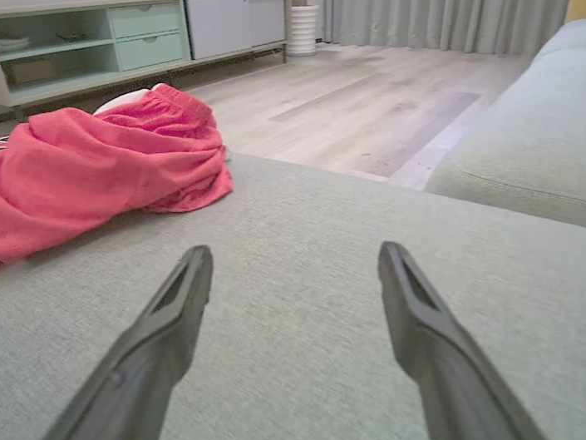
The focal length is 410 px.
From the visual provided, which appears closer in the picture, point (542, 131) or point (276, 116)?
point (542, 131)

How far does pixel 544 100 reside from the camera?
2.338 feet

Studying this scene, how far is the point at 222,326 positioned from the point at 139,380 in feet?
0.56

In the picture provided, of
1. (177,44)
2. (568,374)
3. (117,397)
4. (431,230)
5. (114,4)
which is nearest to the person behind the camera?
(117,397)

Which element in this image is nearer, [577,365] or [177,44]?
[577,365]

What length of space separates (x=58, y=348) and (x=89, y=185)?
0.439ft

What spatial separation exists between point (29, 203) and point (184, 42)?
7.278 ft

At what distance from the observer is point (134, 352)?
7.3 centimetres

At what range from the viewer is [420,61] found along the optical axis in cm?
299.2

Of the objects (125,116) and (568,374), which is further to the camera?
(125,116)

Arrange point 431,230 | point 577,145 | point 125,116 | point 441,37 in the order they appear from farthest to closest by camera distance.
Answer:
1. point 441,37
2. point 577,145
3. point 125,116
4. point 431,230

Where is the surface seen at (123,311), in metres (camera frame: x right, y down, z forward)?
(-0.105, 0.057, 0.251)

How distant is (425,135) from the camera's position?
5.373ft

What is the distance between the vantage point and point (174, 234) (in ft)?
1.06

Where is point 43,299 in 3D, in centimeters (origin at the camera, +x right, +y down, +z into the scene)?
(-16.5, 5.2, 26.7)

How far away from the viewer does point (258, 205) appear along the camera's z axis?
1.190 ft

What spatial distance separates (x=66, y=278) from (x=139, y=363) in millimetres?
251

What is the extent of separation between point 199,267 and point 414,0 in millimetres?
3866

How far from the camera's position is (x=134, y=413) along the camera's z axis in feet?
0.21

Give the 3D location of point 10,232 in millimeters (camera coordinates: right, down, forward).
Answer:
(-202, 9, 288)

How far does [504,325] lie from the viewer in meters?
0.23

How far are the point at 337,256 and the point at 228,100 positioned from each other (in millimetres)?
2042

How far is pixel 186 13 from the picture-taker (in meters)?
2.21
